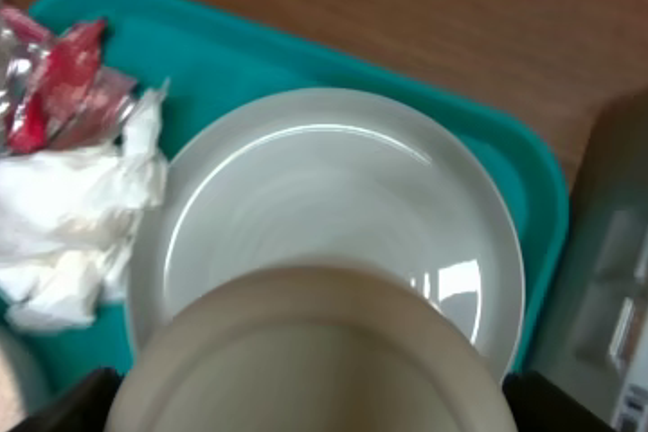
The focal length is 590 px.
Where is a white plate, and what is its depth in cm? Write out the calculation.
Pixel: (326, 179)
Edge pixels: (153, 214), (516, 239)
Apparent size = √((516 - 153)² + (239 - 214)²) = 364 px
Actual size ≈ 17.5 cm
Depth = focal length × actual size / apparent size = 590 × 17.5 / 364 = 28.4 cm
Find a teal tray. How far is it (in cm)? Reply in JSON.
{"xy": [231, 62], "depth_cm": 31.5}
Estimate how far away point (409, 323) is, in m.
0.079
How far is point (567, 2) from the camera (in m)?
0.310
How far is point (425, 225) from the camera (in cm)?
29.1
